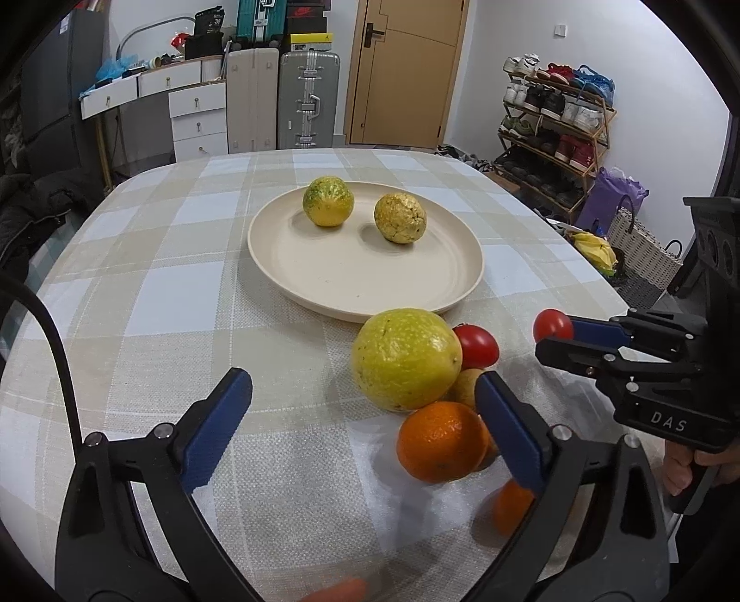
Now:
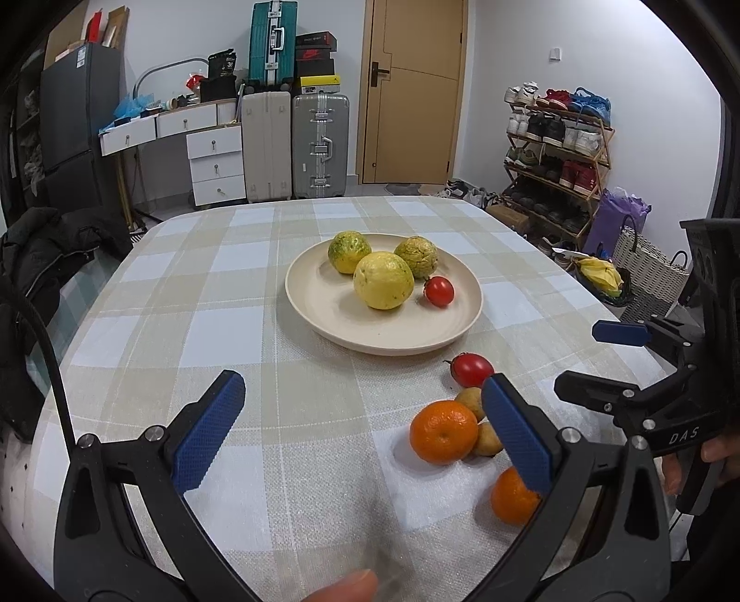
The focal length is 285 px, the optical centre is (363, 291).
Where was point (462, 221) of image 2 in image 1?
[455, 178]
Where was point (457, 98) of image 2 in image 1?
[453, 64]
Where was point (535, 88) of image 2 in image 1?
[536, 60]
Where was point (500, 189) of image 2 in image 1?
[492, 157]
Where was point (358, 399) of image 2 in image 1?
[329, 378]
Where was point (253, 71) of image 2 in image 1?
[241, 28]
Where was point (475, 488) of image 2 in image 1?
[472, 495]
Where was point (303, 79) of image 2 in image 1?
[293, 36]
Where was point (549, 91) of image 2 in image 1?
[551, 65]
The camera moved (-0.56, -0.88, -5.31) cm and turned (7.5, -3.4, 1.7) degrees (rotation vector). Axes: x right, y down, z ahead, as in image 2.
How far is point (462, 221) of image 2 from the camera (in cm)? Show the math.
Match in image 1: (455, 178)
Lens distortion: too large to triangulate
Depth by eye ≈ 59.5 cm
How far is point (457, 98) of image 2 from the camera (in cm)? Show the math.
Match in image 1: (453, 64)
Lens distortion: too large to triangulate
Depth by eye ≈ 228.3 cm
